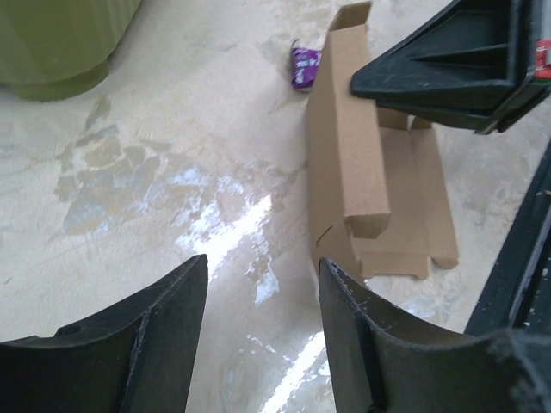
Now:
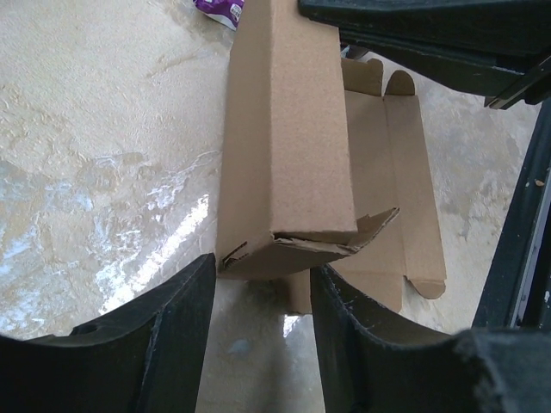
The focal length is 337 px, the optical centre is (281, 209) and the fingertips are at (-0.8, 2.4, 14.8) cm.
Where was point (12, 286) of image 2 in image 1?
[206, 232]
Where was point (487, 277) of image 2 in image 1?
[498, 256]
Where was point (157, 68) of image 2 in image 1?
[274, 108]
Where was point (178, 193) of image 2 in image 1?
[290, 186]
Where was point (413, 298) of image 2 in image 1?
[436, 269]
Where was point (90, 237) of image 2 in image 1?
[243, 208]
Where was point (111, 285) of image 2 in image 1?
[256, 236]
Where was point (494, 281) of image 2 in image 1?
[505, 262]
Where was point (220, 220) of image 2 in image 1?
[312, 205]
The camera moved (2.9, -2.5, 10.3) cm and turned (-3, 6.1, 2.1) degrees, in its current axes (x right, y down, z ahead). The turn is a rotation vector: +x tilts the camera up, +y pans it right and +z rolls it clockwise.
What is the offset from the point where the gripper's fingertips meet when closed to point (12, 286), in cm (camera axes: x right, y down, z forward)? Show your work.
Same point in image 1: (206, 232)
Lens distortion: small
Corrected for the turn = (206, 232) rotated by (3, -6.1, -2.1) degrees = (168, 218)
Parallax in x = 168 - 12 = 156 px
Pixels from centre = 168 - 281 = -113 px
Depth = (focal length * move right - pixels from centre * move ahead) / parallax = (337 * 2.9 - (-113) * 10.3) / 156 = (977.3 - (-1163.9)) / 156 = 2141.2 / 156 = 13.7 cm
Right of the camera: about -11.1 cm
Down from the camera: about 3.2 cm
From the fingertips = (right, down, depth) - fingertips = (-11.1, 3.2, 13.7) - (-0.8, 2.4, 14.8) = (-10.3, 0.8, -1.1) cm
Would the fingertips close on that exact spot? no
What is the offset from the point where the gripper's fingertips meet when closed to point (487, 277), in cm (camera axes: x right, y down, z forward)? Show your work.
Same point in image 1: (498, 256)
Lens distortion: small
Corrected for the turn = (498, 256) rotated by (3, -6.1, -2.1) degrees = (451, 229)
Parallax in y = 229 - 277 = -48 px
Pixels from centre = 229 - 209 = 20 px
Depth = (focal length * move down - pixels from centre * move ahead) / parallax = (337 * (-2.5) - 20 * 10.3) / (-48) = (-842.5 - 206) / (-48) = -1048.5 / (-48) = 21.8 cm
Right of the camera: about 13.5 cm
Down from the camera: about 4.5 cm
From the fingertips = (right, down, depth) - fingertips = (13.5, 4.5, 21.8) - (-0.8, 2.4, 14.8) = (14.3, 2.1, 7.0) cm
Would the fingertips close on that exact spot? no
